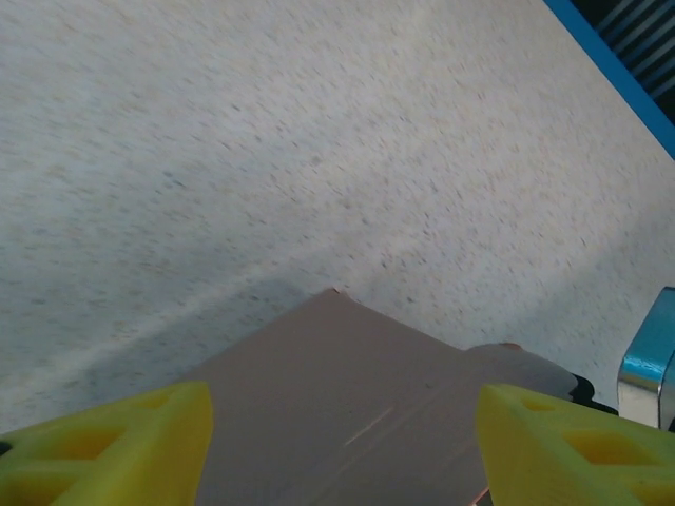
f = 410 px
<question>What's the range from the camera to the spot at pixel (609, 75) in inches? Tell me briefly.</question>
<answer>The spot at pixel (609, 75) is at a depth of 19.5 inches.</answer>
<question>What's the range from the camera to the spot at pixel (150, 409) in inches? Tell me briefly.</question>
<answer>The spot at pixel (150, 409) is at a depth of 3.0 inches.</answer>
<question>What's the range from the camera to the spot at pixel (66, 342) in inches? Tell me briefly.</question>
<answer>The spot at pixel (66, 342) is at a depth of 9.0 inches.</answer>
